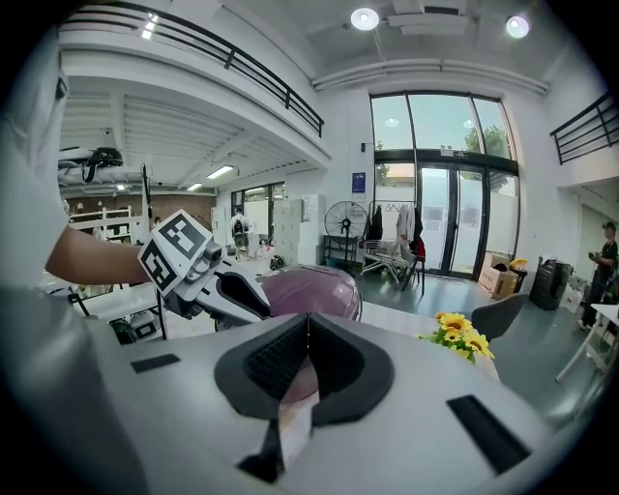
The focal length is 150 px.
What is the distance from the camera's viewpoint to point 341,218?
3314 mm

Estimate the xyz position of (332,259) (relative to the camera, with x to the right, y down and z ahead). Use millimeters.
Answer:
(447, 342, 3064)

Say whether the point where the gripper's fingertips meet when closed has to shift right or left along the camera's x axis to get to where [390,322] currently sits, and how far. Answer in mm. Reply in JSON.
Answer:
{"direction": "right", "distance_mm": 309}

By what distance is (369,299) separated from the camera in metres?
2.034

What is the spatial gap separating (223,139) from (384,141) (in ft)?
11.146

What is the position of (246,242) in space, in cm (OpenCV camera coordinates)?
(-208.9, -4.2, 446.4)

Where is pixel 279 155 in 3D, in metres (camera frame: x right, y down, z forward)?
(-0.765, -2.105, 3.129)

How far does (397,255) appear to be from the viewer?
8.208 ft

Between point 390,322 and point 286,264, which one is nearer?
point 390,322

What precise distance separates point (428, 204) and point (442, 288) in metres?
1.745

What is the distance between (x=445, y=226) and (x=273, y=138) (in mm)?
3743

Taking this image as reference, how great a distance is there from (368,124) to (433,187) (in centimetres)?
202.6

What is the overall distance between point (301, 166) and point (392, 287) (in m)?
3.557

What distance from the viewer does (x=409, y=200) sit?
2745 mm

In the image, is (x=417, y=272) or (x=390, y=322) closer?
(x=390, y=322)

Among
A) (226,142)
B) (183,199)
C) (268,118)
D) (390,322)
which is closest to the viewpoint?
(390,322)

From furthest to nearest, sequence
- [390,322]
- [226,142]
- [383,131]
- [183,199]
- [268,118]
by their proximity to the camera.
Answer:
[183,199], [383,131], [226,142], [268,118], [390,322]

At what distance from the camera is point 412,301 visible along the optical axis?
1.903 metres

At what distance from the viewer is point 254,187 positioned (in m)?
4.813

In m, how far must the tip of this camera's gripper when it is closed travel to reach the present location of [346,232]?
2.599

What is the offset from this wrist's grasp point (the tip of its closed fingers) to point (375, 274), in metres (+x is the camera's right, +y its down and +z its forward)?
(1.369, 0.594, 2.795)

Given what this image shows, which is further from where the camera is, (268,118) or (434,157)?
(434,157)

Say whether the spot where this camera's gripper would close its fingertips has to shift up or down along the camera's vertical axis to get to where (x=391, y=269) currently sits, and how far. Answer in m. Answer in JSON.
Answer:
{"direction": "down", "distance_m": 0.386}

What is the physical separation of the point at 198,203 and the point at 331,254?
538.8cm

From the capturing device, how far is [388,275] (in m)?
2.740

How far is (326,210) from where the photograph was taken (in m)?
3.523

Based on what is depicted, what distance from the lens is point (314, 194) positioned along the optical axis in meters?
3.293
